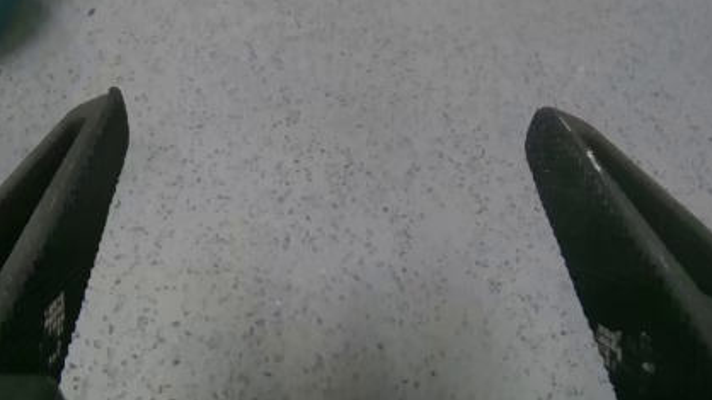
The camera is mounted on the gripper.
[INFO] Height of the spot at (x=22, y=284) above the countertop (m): 0.186
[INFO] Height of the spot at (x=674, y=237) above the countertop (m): 0.182
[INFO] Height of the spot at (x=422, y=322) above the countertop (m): 0.000
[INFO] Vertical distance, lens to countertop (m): 0.254
